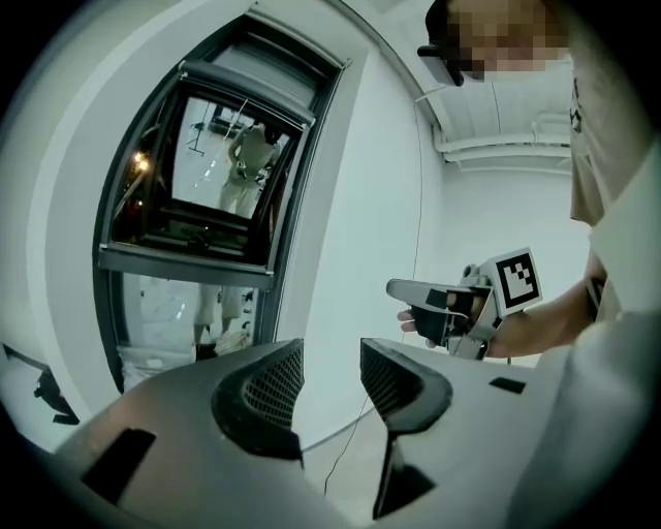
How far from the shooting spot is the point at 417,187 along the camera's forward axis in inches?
37.22

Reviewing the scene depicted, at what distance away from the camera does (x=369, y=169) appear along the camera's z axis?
60.0 cm

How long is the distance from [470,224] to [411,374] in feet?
6.486

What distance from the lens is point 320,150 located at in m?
0.646

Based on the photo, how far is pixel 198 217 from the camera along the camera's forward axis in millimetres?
899

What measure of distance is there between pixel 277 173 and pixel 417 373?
1.011 m

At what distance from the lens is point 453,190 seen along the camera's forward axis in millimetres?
1463

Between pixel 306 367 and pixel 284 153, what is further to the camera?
pixel 284 153

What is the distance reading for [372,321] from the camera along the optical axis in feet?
2.476

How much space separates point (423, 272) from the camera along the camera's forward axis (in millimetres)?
1172

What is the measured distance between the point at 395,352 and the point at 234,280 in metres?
0.675

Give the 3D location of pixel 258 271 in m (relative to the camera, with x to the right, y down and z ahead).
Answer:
(-0.319, 0.032, 0.645)

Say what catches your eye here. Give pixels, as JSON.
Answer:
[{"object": "grey band", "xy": [258, 78]}]

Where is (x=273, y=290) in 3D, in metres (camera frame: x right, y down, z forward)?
(-0.273, 0.125, 0.696)

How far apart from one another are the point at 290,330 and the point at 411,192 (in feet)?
3.374

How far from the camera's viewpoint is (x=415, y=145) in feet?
2.996

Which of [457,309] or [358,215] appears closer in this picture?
[457,309]

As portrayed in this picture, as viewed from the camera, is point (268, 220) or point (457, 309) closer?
point (457, 309)
